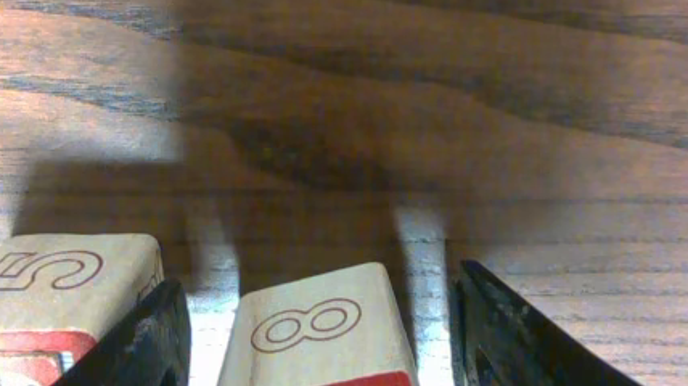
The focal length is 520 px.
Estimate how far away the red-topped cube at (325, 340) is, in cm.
8.2
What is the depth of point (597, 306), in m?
0.101
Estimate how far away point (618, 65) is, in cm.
9.0
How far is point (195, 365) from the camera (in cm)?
10.7
